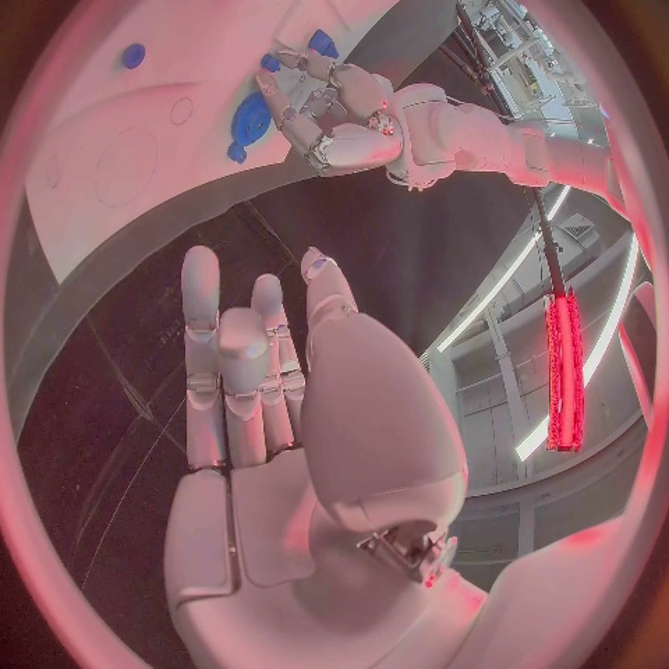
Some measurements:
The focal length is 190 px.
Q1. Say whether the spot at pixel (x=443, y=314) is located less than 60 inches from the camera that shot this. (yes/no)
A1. yes

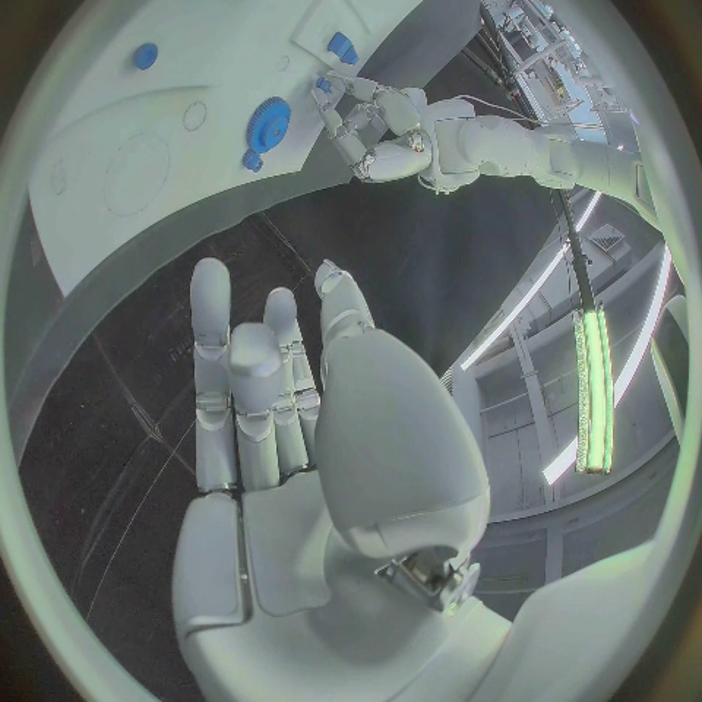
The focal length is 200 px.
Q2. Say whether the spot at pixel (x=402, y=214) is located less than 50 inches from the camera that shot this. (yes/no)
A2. yes

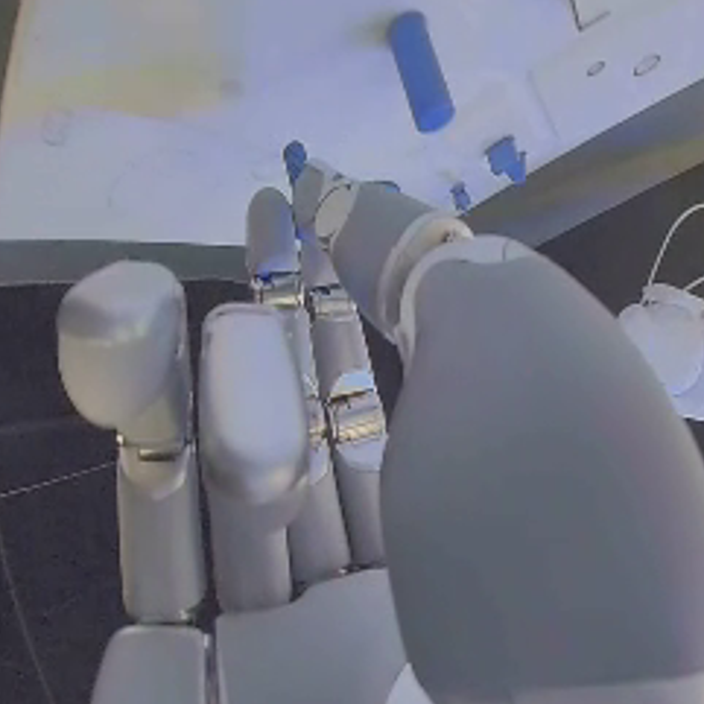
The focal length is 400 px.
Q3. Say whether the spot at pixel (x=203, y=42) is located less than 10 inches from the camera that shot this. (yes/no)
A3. yes

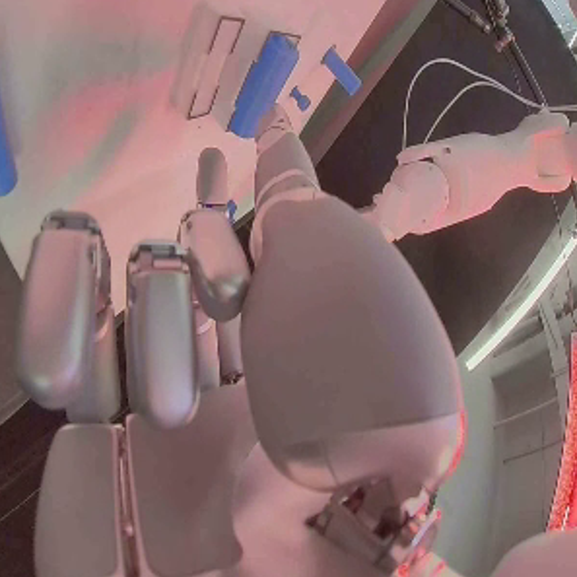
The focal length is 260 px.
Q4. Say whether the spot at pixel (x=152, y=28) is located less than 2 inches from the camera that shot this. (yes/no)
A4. no

